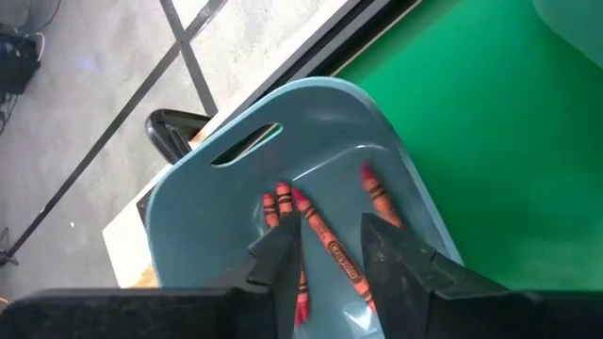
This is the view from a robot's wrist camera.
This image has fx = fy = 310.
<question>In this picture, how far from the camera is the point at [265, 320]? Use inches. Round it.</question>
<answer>2 in.</answer>
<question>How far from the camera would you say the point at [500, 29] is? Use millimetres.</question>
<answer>149 mm.</answer>
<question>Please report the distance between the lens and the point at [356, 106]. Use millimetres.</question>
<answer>122 mm.</answer>
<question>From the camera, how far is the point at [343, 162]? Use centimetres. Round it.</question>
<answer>19 cm.</answer>
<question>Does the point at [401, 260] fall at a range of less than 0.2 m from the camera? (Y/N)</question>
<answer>Y.</answer>
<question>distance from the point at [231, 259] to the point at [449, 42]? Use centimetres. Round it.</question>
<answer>18 cm.</answer>
